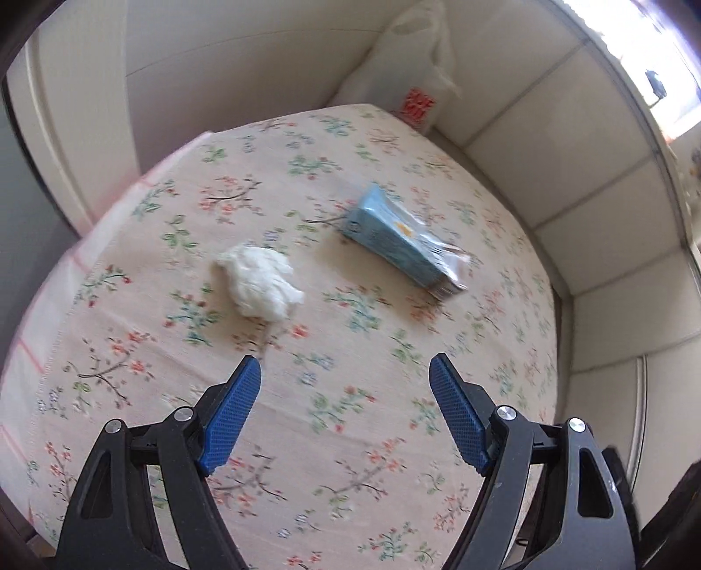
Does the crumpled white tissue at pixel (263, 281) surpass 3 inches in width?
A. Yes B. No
B
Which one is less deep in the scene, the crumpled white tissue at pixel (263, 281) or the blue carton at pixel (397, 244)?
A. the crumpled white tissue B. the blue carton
A
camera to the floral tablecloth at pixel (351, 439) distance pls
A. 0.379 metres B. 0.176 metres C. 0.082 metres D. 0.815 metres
B
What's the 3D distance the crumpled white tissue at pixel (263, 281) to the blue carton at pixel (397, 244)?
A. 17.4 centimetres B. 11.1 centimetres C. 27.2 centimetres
B
